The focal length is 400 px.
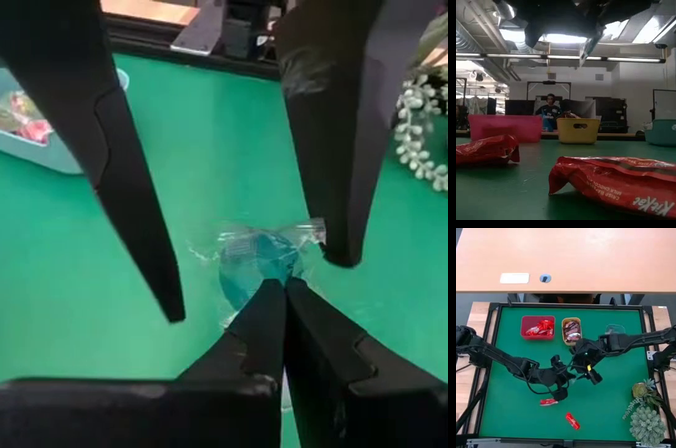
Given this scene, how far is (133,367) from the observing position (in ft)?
0.847

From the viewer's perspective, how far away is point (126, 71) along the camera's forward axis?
0.492 metres

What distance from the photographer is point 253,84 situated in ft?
1.592

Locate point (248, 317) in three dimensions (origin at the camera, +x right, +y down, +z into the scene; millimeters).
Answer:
(5, 18, 79)

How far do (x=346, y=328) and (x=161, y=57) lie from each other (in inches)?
19.80

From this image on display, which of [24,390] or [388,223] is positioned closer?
[24,390]

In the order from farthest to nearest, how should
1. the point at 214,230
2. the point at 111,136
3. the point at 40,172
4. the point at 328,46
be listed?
1. the point at 40,172
2. the point at 214,230
3. the point at 328,46
4. the point at 111,136

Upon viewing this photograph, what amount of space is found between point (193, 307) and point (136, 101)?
0.872 feet

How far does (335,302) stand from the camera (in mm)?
294

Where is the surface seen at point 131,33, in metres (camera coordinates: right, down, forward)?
(-0.124, -0.256, 0.543)

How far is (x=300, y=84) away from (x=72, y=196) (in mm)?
288

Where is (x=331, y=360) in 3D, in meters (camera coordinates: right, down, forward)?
(0.017, 0.021, 0.062)

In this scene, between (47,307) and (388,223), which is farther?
(388,223)

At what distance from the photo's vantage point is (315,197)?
0.112 m

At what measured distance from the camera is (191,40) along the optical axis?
0.515 metres

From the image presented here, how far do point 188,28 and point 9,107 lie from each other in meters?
0.260

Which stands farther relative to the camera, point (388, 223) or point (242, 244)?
point (388, 223)

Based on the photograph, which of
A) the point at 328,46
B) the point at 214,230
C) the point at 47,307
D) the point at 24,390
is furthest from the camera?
the point at 214,230

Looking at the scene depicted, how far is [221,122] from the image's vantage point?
0.432 m

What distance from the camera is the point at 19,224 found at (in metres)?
0.331

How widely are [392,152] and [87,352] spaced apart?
0.340 meters

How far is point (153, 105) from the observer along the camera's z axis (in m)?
0.447

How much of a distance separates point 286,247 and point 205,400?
7.9cm
